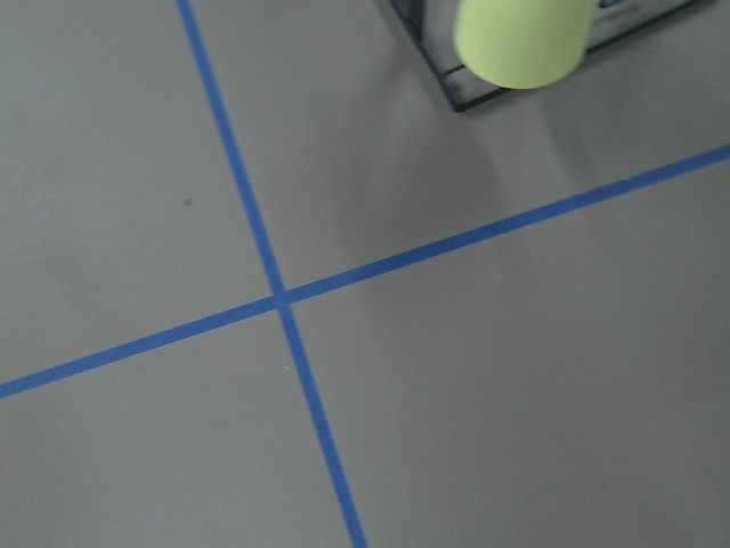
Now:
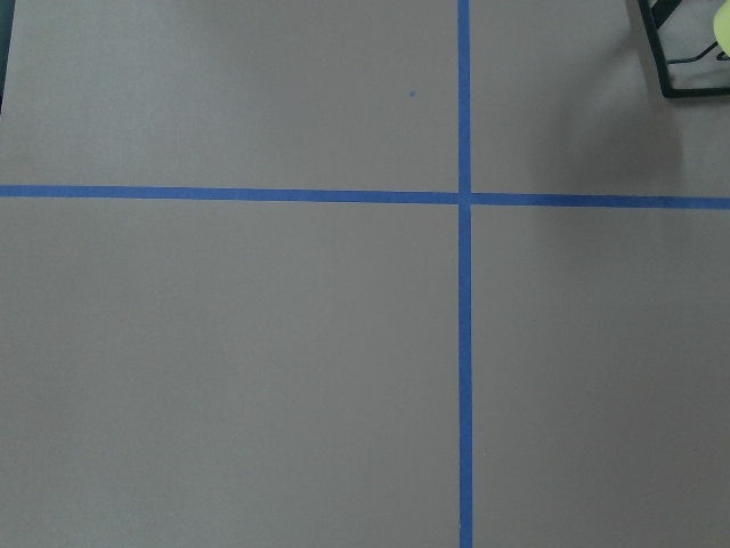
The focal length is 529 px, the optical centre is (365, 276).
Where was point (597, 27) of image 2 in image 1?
[361, 57]
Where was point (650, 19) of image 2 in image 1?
[411, 30]
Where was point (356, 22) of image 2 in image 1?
[102, 143]
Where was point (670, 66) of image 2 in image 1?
[451, 76]
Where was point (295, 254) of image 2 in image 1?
[124, 423]
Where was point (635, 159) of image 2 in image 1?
[447, 192]
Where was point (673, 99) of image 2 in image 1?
[466, 111]
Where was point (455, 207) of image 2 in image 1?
[274, 312]
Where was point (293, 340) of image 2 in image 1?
[154, 516]
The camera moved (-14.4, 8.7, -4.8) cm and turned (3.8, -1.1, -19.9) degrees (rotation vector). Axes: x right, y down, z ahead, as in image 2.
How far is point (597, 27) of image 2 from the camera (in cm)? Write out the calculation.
Same point in image 1: (361, 57)
Lens distortion: small
With the camera's turn undone = (361, 57) rotated by (-3.8, 1.1, 19.9) degrees = (438, 109)
Shift in x = 438 - 597 = -159 px
Pixels from centre = 438 - 365 = 73 px
Depth = (focal length * move right - pixels from centre * move ahead) / shift = (529 * (-14.4) - 73 * (-4.8)) / (-159) = (-7617.6 - (-350.4)) / (-159) = -7267.2 / (-159) = 45.7 cm
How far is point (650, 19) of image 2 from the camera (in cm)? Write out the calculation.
Same point in image 1: (411, 30)
Lens distortion: small
With the camera's turn undone = (411, 30) rotated by (-3.8, 1.1, 19.9) degrees = (493, 101)
Shift in x = 493 - 650 = -157 px
Pixels from centre = 493 - 365 = 128 px
Depth = (focal length * move right - pixels from centre * move ahead) / shift = (529 * (-14.4) - 128 * (-4.8)) / (-157) = (-7617.6 - (-614.4)) / (-157) = -7003.2 / (-157) = 44.6 cm
